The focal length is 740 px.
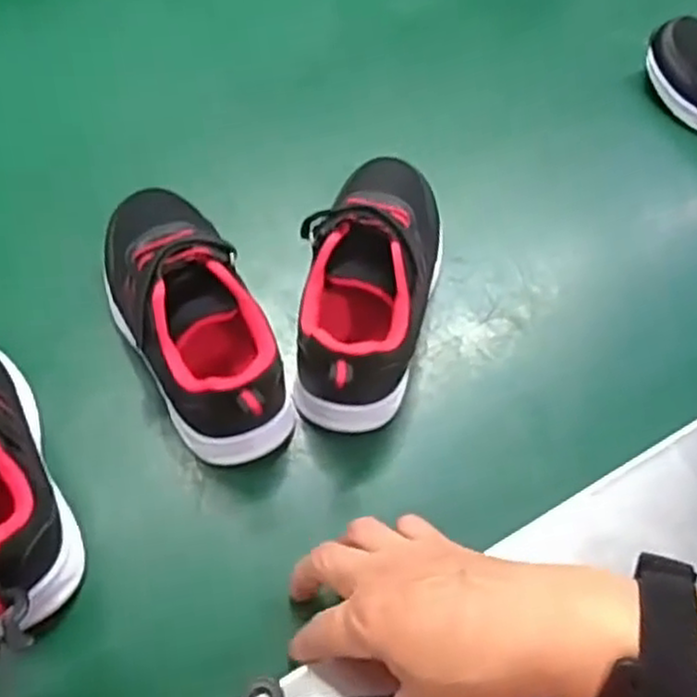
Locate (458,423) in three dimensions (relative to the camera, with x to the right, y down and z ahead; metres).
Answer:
(0.068, 0.047, 0.458)

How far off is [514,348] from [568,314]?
1.91 inches

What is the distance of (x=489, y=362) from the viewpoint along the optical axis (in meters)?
0.478

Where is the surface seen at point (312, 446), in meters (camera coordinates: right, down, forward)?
(-0.022, 0.060, 0.448)

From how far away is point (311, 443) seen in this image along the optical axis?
1.472ft

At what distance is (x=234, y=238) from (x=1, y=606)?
0.927 ft

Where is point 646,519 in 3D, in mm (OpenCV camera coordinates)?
(159, 91, 394)

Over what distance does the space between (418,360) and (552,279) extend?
0.374 ft

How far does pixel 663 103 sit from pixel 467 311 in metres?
0.265

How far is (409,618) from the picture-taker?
29.8cm

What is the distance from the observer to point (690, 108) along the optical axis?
574 mm

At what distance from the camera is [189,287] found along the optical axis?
0.448m

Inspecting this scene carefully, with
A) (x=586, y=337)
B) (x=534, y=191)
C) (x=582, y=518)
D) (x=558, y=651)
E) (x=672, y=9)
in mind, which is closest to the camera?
(x=558, y=651)

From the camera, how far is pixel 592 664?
0.259 metres

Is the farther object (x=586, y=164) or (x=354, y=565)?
(x=586, y=164)

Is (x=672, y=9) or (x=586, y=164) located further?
(x=672, y=9)

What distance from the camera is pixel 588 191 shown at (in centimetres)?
56.3

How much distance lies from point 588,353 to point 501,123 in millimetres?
221

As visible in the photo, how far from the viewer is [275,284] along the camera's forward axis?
0.518 meters

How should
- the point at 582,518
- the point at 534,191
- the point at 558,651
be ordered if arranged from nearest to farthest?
the point at 558,651 → the point at 582,518 → the point at 534,191

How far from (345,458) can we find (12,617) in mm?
196

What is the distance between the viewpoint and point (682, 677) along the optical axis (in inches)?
9.68

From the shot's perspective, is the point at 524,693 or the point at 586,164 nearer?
the point at 524,693
